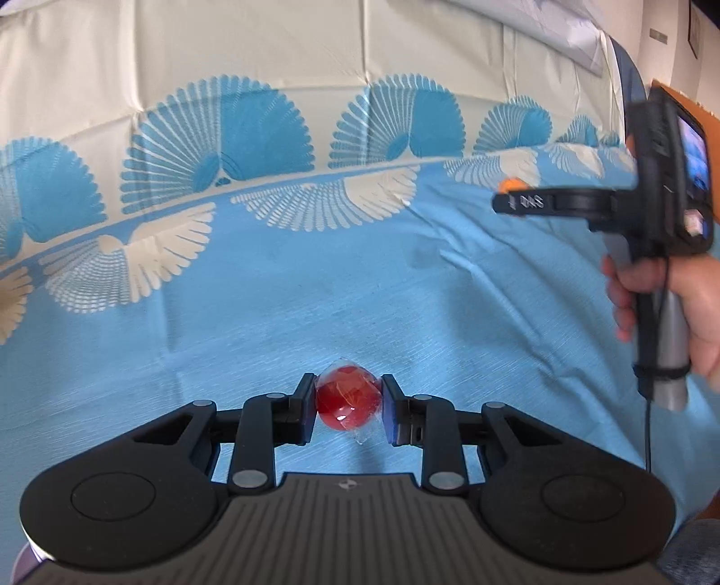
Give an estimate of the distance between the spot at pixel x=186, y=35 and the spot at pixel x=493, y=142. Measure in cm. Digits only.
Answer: 58.8
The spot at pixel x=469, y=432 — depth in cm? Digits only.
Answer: 9.2
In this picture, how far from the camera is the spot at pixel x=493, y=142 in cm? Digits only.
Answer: 59.0
